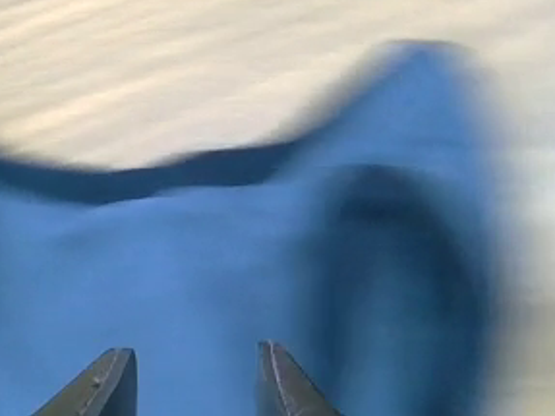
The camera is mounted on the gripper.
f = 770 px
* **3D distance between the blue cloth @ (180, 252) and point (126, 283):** 0.025 m
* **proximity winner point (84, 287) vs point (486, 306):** point (486, 306)
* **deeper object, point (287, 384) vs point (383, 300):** point (383, 300)
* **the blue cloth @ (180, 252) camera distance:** 0.277 m
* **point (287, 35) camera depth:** 0.270 m
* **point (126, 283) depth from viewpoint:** 0.283 m
